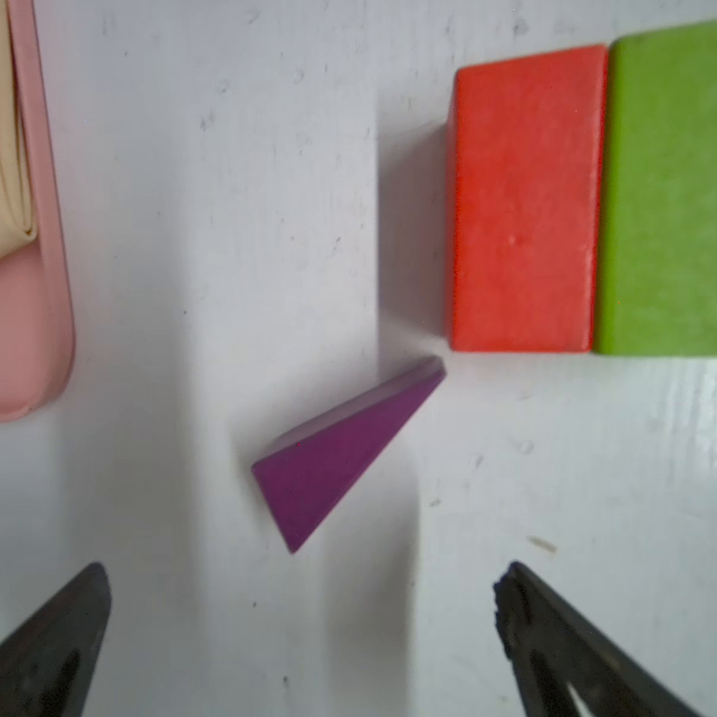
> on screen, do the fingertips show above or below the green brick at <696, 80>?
Below.
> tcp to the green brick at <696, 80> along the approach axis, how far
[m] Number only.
0.028
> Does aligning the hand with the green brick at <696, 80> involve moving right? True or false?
True.
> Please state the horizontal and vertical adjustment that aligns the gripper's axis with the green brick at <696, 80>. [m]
0.076 right, 0.096 up
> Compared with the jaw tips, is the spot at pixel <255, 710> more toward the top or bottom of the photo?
Bottom.
